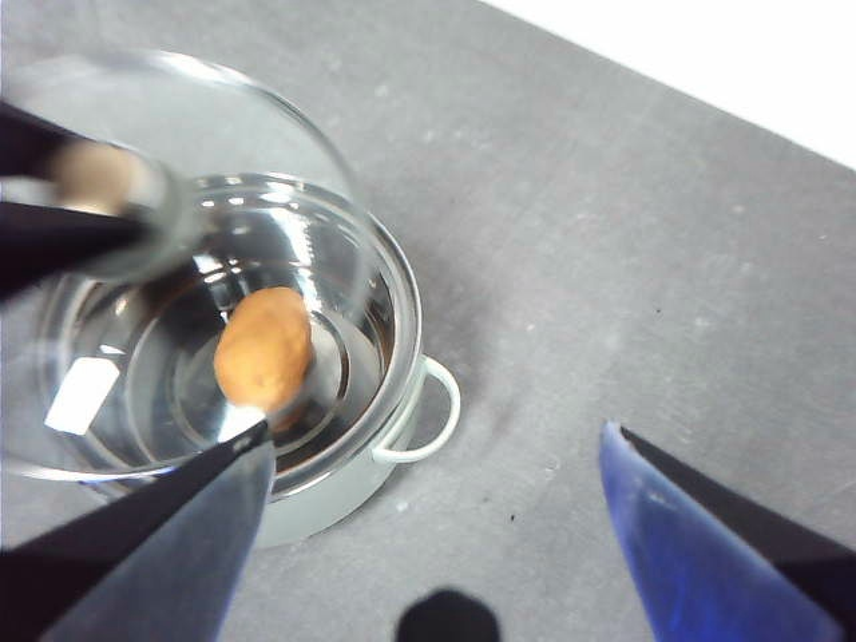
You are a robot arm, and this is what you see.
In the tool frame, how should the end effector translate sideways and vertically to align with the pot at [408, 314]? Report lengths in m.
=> 0.02 m left; 0.07 m down
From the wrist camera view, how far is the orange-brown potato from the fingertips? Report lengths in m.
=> 0.29 m
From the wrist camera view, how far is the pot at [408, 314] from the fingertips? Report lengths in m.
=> 0.26 m
